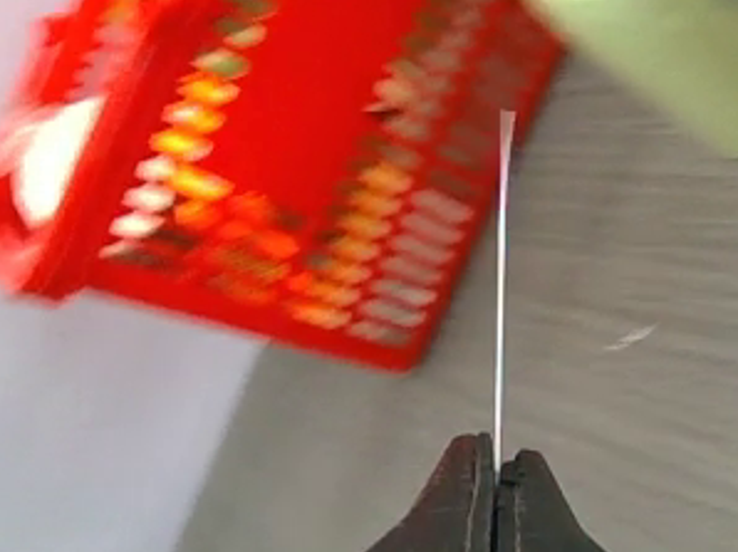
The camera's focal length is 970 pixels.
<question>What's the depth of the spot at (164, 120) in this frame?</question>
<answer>around 49.7 cm</answer>
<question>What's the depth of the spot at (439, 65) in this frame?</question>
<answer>around 57.2 cm</answer>
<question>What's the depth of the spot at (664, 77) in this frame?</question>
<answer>around 41.2 cm</answer>
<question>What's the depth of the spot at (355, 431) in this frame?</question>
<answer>around 65.6 cm</answer>
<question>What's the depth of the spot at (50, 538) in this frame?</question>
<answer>around 85.4 cm</answer>
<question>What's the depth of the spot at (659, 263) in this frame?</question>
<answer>around 47.5 cm</answer>
